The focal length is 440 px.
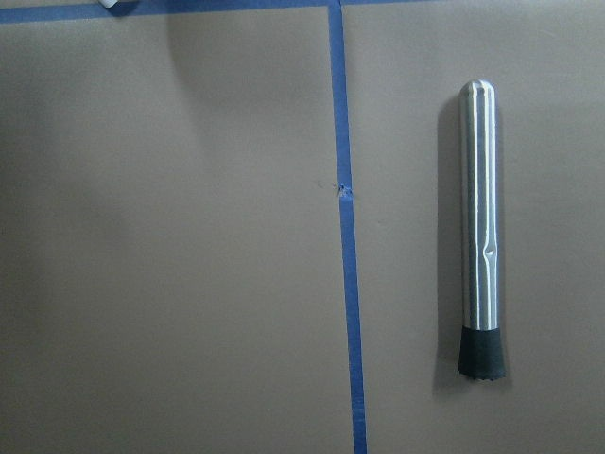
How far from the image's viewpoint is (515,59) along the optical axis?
0.32 m

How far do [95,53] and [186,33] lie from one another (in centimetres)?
6.4

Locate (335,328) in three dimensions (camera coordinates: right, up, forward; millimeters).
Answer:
(24, -74, 330)

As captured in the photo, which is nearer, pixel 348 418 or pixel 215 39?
pixel 215 39

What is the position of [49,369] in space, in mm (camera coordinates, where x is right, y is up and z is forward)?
(-185, -102, 321)

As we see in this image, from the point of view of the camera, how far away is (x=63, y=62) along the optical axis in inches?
11.88

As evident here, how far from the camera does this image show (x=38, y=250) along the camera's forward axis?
12.30 inches

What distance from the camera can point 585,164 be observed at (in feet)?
1.07

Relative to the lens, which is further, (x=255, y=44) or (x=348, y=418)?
(x=348, y=418)

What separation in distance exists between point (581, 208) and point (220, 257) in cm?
27.3

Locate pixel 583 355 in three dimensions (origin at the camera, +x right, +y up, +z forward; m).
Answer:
(0.219, -0.098, 0.342)

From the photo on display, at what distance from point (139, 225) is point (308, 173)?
127 millimetres

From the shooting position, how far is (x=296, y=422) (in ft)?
1.10

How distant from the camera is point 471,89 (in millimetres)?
305

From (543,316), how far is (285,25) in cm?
28.9

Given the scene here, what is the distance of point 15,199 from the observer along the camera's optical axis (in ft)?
1.01

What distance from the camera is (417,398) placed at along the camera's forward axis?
0.34 meters

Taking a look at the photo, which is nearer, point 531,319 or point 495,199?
point 495,199

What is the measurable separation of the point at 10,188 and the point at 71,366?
0.14 meters

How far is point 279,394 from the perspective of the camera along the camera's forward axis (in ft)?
1.09

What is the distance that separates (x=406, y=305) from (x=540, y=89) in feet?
0.61
